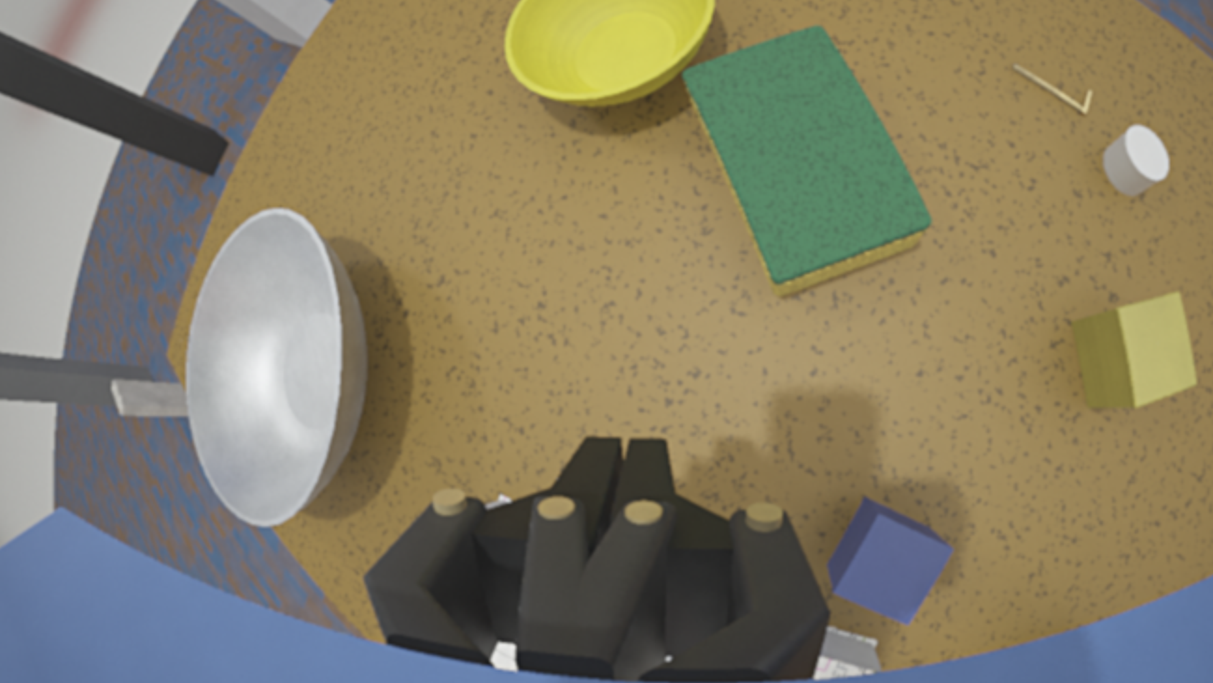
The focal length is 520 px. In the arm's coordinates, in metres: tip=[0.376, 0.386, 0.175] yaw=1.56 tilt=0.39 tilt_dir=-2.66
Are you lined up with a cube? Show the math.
Cube: pixel (887, 562)
Where the gripper would land: (718, 434)
Gap right in the picture ≈ 0.072 m
Gap up in the picture ≈ -0.047 m
Picture right, in the arm's axes = (cos(yaw), sin(yaw)) = (cos(1.56), sin(1.56)) = (0.011, 1.000)
Picture up, in the arm's axes = (-sin(yaw), cos(yaw)) = (-1.000, 0.011)
Move = gap right * picture right + gap up * picture up = 0.072 * (0.011, 1.000) + (-0.047) * (-1.000, 0.011) = (0.048, 0.071) m
New position = tip + move = (0.376, 0.386) + (0.048, 0.071) = (0.424, 0.457) m
Distance to move = sqrt(0.048^2 + 0.071^2) = 0.086 m
Lined up (within 0.02 m)? 0.086 >= 0.02, so no
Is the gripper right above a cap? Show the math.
Cap: pixel (1135, 161)
Where the gripper would land: (718, 434)
Gap right in the picture ≈ 0.216 m
Gap up in the picture ≈ 0.128 m
Picture right, in the arm's axes = (cos(yaw), sin(yaw)) = (cos(1.56), sin(1.56)) = (0.011, 1.000)
Picture up, in the arm's axes = (-sin(yaw), cos(yaw)) = (-1.000, 0.011)
Move = gap right * picture right + gap up * picture up = 0.216 * (0.011, 1.000) + 0.128 * (-1.000, 0.011) = (-0.126, 0.217) m
New position = tip + move = (0.376, 0.386) + (-0.126, 0.217) = (0.250, 0.603) m
Distance to move = sqrt((-0.126)^2 + 0.217^2) = 0.251 m
Lined up (within 0.02 m)? 0.251 >= 0.02, so no
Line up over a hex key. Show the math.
Hex key: pixel (1055, 92)
Where the gripper would land: (718, 434)
Gap right in the picture ≈ 0.188 m
Gap up in the picture ≈ 0.177 m
Picture right, in the arm's axes = (cos(yaw), sin(yaw)) = (cos(1.56), sin(1.56)) = (0.011, 1.000)
Picture up, in the arm's axes = (-sin(yaw), cos(yaw)) = (-1.000, 0.011)
Move = gap right * picture right + gap up * picture up = 0.188 * (0.011, 1.000) + 0.177 * (-1.000, 0.011) = (-0.175, 0.190) m
New position = tip + move = (0.376, 0.386) + (-0.175, 0.190) = (0.201, 0.576) m
Distance to move = sqrt((-0.175)^2 + 0.190^2) = 0.258 m
Lined up before the move (within 0.02 m)? 0.258 >= 0.02, so no
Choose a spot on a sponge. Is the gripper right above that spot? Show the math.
Sponge: pixel (805, 159)
Where the gripper would land: (718, 434)
Gap right in the picture ≈ 0.041 m
Gap up in the picture ≈ 0.114 m
Picture right, in the arm's axes = (cos(yaw), sin(yaw)) = (cos(1.56), sin(1.56)) = (0.011, 1.000)
Picture up, in the arm's axes = (-sin(yaw), cos(yaw)) = (-1.000, 0.011)
Move = gap right * picture right + gap up * picture up = 0.041 * (0.011, 1.000) + 0.114 * (-1.000, 0.011) = (-0.114, 0.042) m
New position = tip + move = (0.376, 0.386) + (-0.114, 0.042) = (0.262, 0.428) m
Distance to move = sqrt((-0.114)^2 + 0.042^2) = 0.121 m
Lined up (within 0.02 m)? 0.121 >= 0.02, so no
